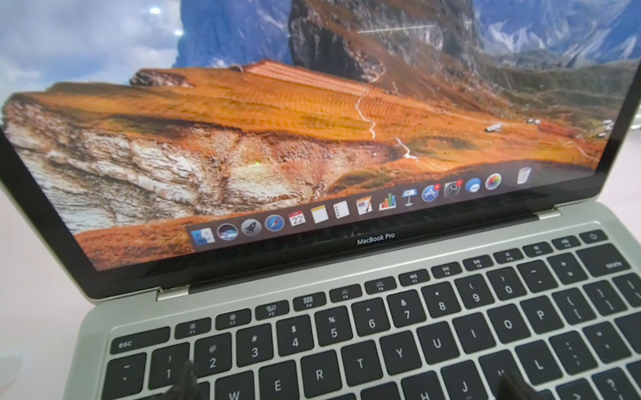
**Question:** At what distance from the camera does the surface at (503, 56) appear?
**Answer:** I'd estimate 133 mm.

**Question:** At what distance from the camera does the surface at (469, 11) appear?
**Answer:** I'd estimate 123 mm.

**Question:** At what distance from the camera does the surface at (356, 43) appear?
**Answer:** I'd estimate 123 mm.

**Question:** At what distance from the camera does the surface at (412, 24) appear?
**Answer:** I'd estimate 122 mm.

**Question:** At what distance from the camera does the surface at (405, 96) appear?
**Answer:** I'd estimate 136 mm.

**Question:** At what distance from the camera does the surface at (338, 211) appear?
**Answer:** I'd estimate 160 mm.

